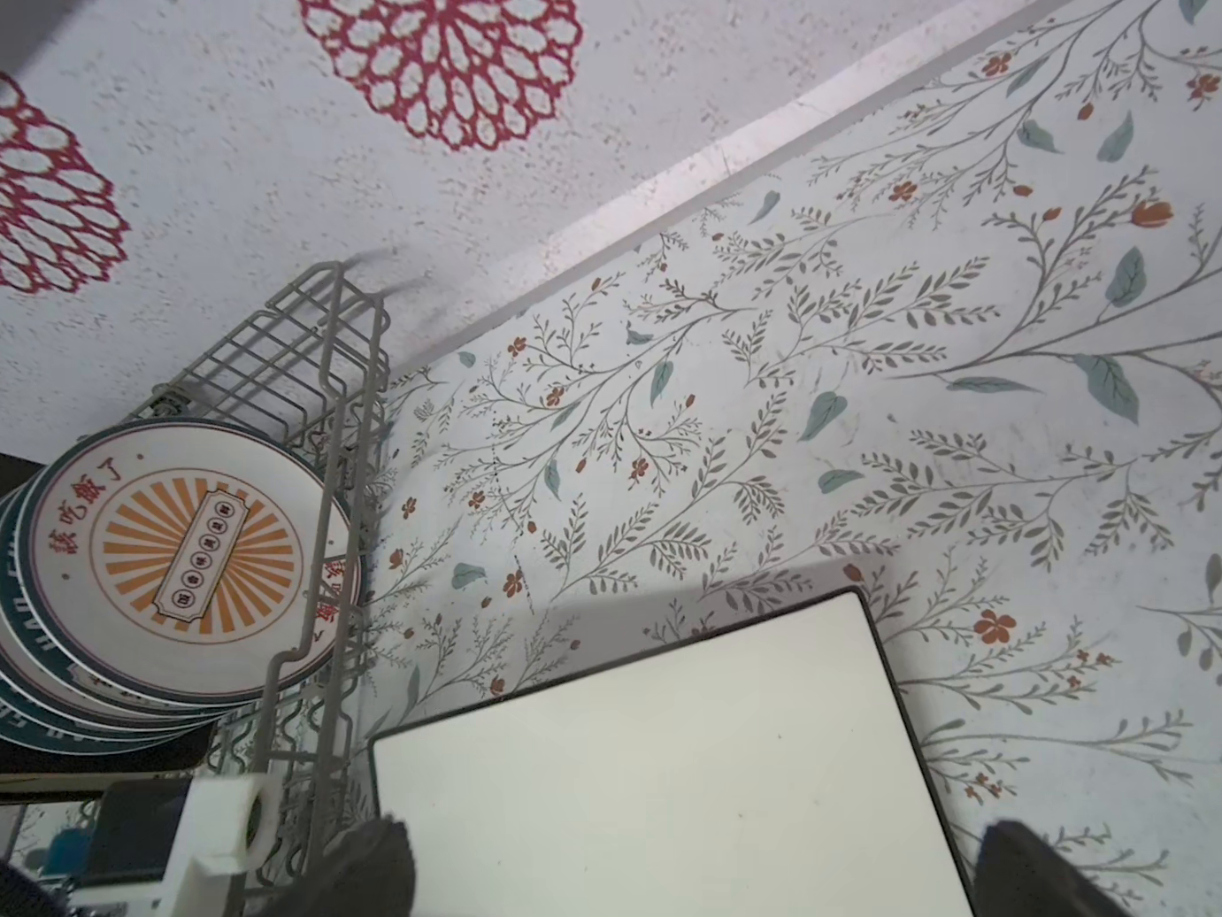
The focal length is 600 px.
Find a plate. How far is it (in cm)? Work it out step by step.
Pixel: (163, 540)
Edge pixels: (149, 697), (219, 423)
Apparent size = √((219 - 149)² + (697 - 423)²) = 283 px
Physical size ≈ 17.3 cm
Distance = focal length · physical size / apparent size = 600 · 17.3 / 283 = 36.7 cm
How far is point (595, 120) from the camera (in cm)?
43.4
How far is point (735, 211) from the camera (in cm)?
41.9
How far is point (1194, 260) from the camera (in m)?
0.265
